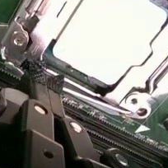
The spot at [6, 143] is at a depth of 10.7 centimeters.
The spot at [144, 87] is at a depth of 18.4 centimeters.
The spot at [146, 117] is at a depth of 19.6 centimeters.
